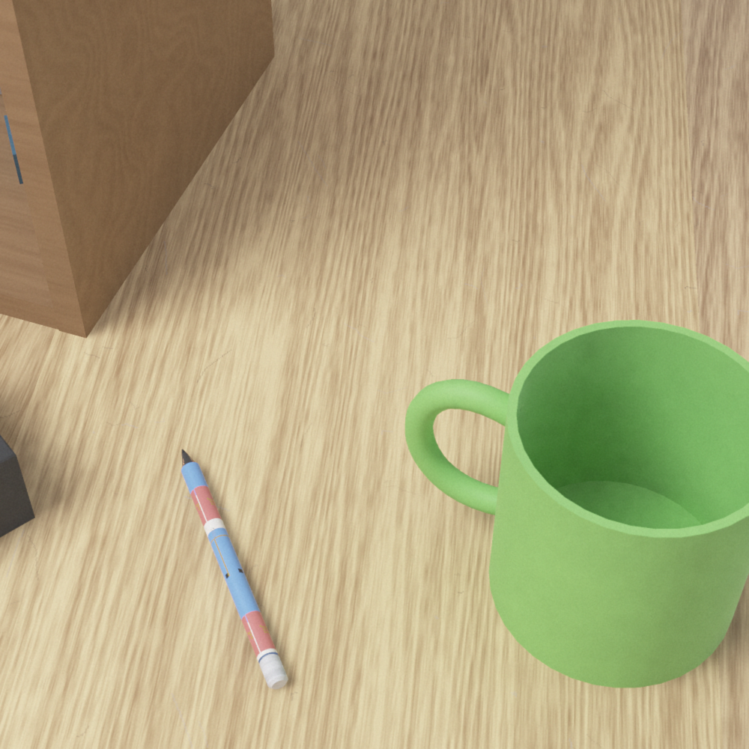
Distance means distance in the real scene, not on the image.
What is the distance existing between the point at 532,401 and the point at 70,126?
0.197m

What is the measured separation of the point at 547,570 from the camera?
440 millimetres

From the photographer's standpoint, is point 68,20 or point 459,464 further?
point 459,464

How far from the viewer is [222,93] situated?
2.128 ft

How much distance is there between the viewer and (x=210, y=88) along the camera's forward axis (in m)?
0.632

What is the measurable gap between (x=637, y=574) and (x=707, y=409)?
0.079 m

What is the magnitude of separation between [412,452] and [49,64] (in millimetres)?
183

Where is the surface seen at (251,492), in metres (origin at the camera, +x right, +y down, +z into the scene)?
(-0.046, 0.044, 0.524)

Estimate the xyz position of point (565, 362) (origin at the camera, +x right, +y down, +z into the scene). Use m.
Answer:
(0.063, -0.004, 0.465)

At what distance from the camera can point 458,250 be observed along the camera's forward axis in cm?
61.0

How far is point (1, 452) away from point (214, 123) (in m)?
0.222

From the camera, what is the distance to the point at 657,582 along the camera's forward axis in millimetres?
423

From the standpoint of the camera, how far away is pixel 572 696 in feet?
1.538

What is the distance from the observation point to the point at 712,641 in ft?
1.542

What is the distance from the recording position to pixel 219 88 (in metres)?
0.644

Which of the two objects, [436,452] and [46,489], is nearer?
[436,452]

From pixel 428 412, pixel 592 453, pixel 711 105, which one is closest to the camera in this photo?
pixel 428 412
